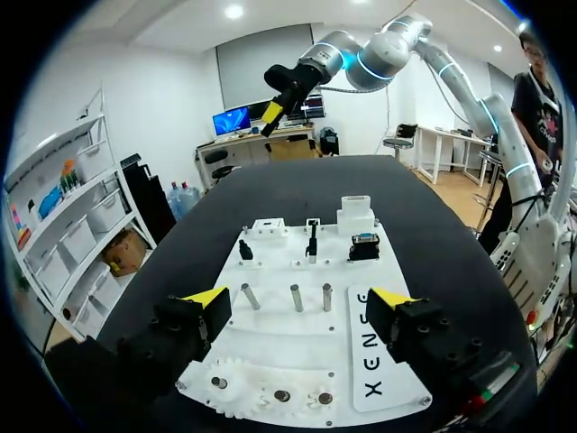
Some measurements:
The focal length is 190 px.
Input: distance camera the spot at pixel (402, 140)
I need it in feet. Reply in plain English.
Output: About 6.5 ft.
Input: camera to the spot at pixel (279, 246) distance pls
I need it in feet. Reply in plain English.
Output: 1.0 ft, roughly.
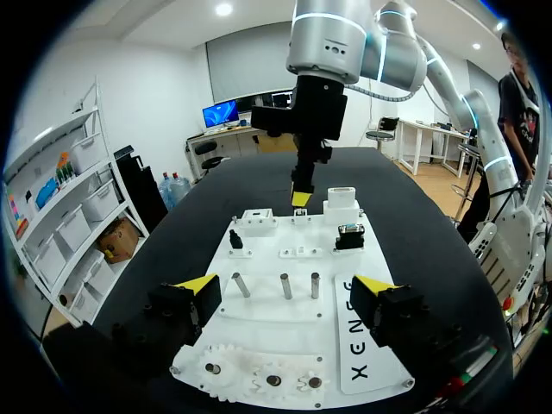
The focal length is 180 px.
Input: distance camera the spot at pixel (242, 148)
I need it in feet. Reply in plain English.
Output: About 9.1 ft.
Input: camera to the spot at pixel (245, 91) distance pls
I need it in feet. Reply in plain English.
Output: 8.7 ft, roughly.
